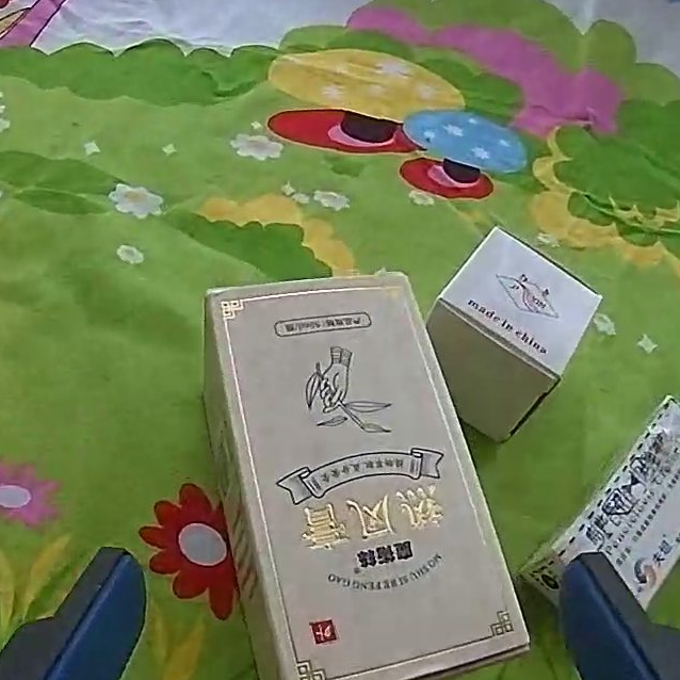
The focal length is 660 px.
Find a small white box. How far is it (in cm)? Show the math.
Pixel: (511, 319)
Edge pixels: (440, 294), (558, 378)
Size in pixels = √((558 - 440)² + (378 - 294)²) = 145 px
Physical size ≈ 3.9 cm
Depth = focal length × physical size / size in pixels = 660 × 3.9 / 145 = 17.8 cm
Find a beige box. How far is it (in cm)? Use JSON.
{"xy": [374, 583], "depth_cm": 12.4}
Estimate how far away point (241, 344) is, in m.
0.145
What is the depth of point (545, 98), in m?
0.294
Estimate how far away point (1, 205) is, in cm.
21.1
